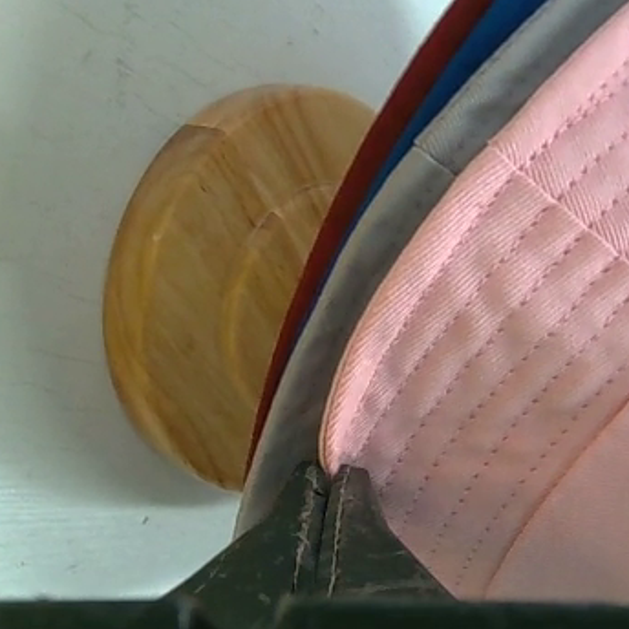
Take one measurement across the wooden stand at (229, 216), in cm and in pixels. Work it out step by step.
Real span ≈ 12.8 cm
Edges: (149, 442), (277, 84)
Span in pixels = √((277 − 149)² + (442 − 84)²) = 380 px
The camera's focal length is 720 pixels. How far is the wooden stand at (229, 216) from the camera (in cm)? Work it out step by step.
Depth = focal length × real span ÷ span in pixels = 720 × 12.8 ÷ 380 = 24.3 cm
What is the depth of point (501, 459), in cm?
15.6
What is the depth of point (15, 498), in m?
0.22
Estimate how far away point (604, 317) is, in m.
0.15
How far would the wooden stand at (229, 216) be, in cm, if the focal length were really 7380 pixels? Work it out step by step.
Depth = focal length × real span ÷ span in pixels = 7380 × 12.8 ÷ 380 = 248.6 cm
